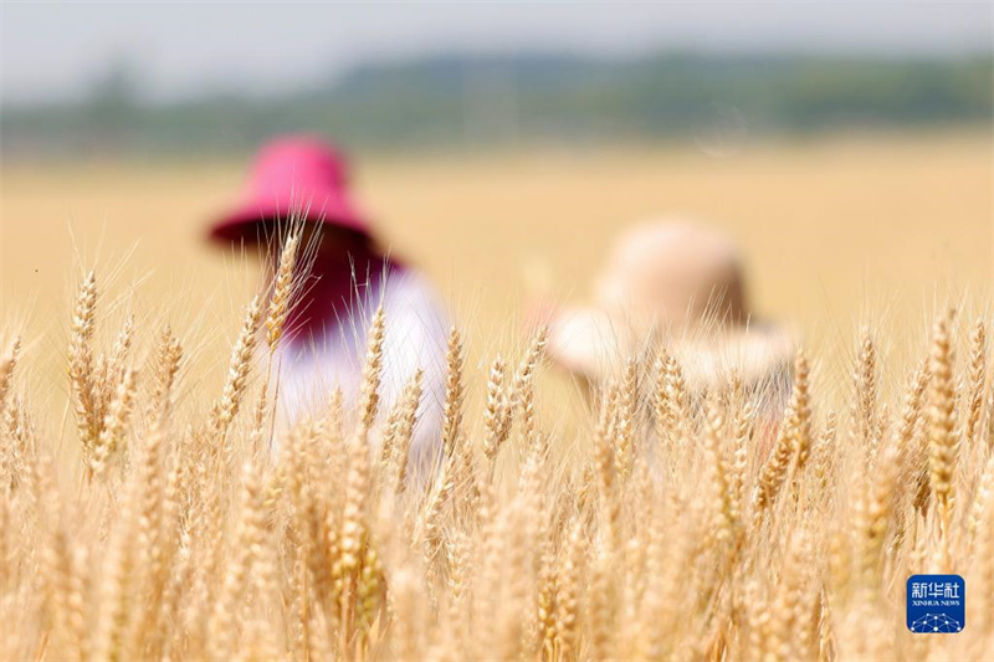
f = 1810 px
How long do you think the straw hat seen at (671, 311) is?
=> ~0.41 m.
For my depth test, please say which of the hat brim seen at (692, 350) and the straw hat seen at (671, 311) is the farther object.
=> The straw hat.
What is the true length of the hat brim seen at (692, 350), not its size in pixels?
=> ~0.32 m.
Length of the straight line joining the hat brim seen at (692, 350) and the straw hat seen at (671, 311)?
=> ~1.03 m.
